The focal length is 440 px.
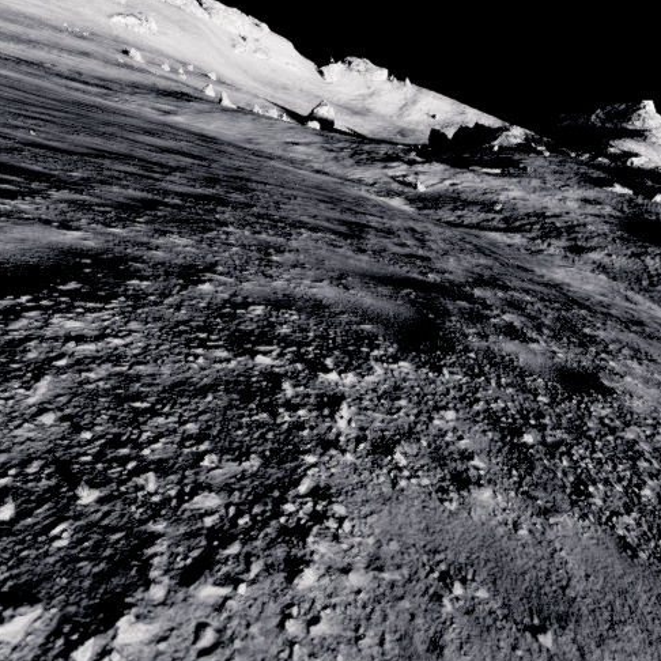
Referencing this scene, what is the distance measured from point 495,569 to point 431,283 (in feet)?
13.3

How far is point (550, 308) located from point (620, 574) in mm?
5280

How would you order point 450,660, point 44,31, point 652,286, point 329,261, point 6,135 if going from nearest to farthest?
point 450,660, point 329,261, point 6,135, point 652,286, point 44,31

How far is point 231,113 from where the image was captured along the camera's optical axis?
35.3 m

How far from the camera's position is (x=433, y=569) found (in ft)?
3.31

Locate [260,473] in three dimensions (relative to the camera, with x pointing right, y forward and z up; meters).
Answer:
(-0.19, 1.15, -0.39)

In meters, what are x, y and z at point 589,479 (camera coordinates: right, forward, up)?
(1.02, 1.69, -0.59)

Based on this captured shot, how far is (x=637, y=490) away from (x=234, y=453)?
1.62 metres

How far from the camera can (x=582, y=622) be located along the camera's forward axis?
3.24 feet

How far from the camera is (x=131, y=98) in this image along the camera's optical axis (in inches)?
1163

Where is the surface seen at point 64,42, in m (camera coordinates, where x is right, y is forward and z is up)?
(-32.12, 54.68, 34.37)

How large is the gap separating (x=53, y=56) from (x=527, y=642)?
173 ft

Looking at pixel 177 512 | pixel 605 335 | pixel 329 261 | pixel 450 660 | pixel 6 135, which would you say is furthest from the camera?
pixel 6 135

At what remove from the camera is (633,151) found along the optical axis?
5203 cm

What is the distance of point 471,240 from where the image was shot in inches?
559

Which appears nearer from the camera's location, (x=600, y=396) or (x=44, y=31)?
(x=600, y=396)

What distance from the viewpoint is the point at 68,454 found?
1.01m

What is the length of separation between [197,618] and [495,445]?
1340 mm

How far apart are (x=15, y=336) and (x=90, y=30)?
10339 cm

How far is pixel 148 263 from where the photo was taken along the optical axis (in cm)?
259

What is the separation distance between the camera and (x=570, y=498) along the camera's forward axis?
1.52 meters

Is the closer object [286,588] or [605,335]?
[286,588]

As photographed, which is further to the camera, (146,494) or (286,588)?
(146,494)
